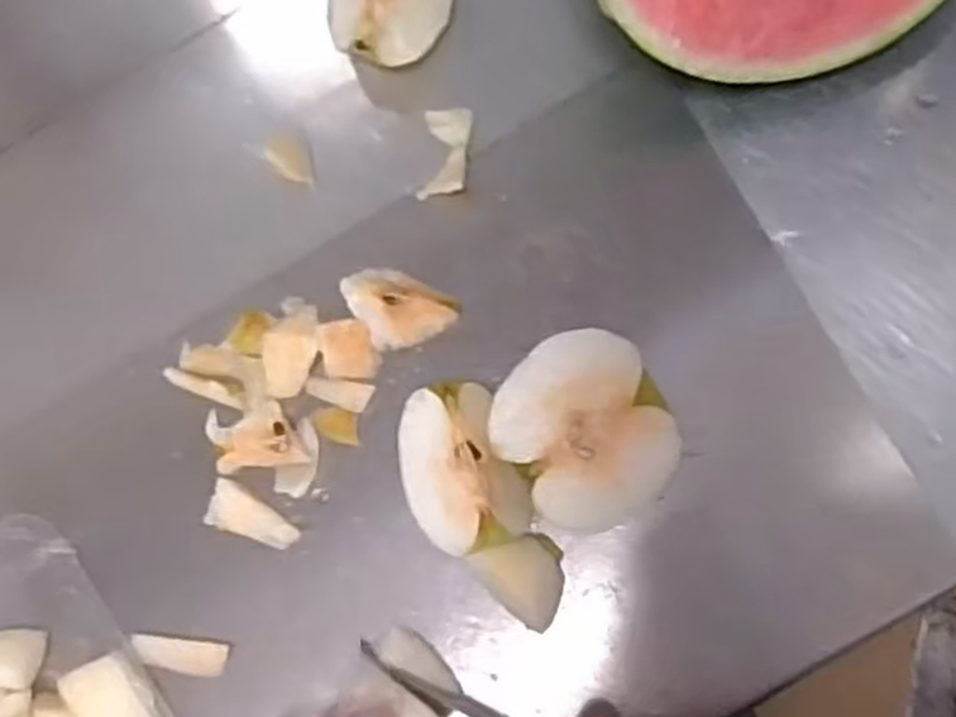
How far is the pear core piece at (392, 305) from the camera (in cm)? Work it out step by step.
Edge pixels: (348, 309), (459, 310)
Actual size ≈ 5.3 cm
Size in the image = sqrt((459 - 348)^2 + (310 - 309)^2) = 111 px
Focal length ≈ 980 px
Distance from the camera = focal length * actual size / size in the image = 980 * 5.3 / 111 = 46.8 cm
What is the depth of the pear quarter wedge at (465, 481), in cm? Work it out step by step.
Edge pixels: (427, 386), (486, 544)
Actual size ≈ 7.8 cm
Size in the image = sqrt((486 - 427)^2 + (544 - 386)^2) = 169 px
Distance from the camera = focal length * actual size / size in the image = 980 * 7.8 / 169 = 45.2 cm
